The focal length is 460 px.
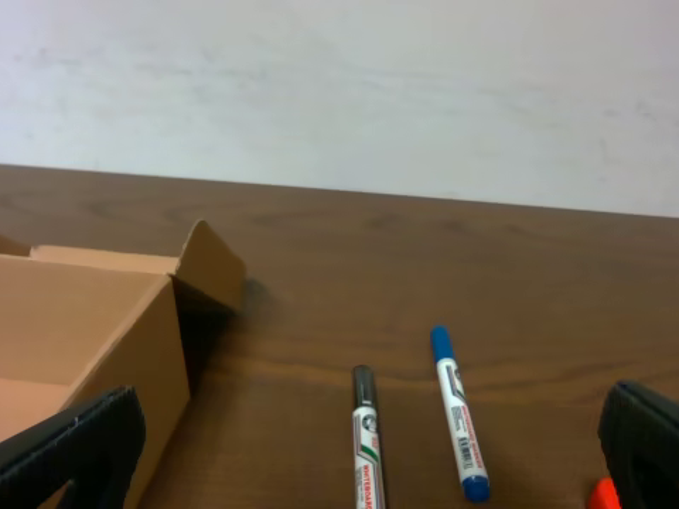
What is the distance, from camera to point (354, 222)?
0.539 m

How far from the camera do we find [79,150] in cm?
60.2

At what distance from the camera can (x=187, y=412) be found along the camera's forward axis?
0.301 metres

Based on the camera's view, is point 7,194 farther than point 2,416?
Yes

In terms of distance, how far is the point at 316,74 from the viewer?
0.520 metres

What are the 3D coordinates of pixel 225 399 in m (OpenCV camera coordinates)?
(-0.076, 0.097, 0.311)

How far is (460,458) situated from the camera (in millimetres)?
263

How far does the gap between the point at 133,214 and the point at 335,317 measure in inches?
11.19

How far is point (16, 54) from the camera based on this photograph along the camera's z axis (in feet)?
1.795

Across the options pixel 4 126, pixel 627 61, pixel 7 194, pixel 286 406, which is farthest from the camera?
pixel 4 126

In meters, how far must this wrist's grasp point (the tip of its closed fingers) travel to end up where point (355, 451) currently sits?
0.188

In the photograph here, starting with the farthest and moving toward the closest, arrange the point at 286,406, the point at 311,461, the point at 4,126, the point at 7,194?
1. the point at 4,126
2. the point at 7,194
3. the point at 286,406
4. the point at 311,461

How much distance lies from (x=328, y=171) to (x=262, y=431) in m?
0.364

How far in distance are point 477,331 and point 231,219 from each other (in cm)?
29.7

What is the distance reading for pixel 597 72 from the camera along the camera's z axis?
502 mm

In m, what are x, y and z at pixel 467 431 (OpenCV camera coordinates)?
(0.078, 0.108, 0.276)

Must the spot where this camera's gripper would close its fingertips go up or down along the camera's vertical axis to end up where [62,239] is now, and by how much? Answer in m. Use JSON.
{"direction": "up", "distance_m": 0.049}

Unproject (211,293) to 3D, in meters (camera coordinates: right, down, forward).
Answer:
(-0.086, 0.026, 0.314)

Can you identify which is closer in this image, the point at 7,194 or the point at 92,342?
the point at 92,342

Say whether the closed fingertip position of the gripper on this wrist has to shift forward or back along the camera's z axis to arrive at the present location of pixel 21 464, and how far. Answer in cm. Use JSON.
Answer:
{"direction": "back", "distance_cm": 2.9}

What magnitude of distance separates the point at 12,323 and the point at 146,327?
120 mm

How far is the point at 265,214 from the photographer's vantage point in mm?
544

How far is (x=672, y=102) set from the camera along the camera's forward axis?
1.683 ft

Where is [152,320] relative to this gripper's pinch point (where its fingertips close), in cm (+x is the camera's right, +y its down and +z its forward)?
(-10.2, 0.0, 14.9)

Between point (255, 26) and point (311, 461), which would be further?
point (255, 26)

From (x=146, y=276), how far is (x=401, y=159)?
37.8 centimetres

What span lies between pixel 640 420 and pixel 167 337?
9.46 inches
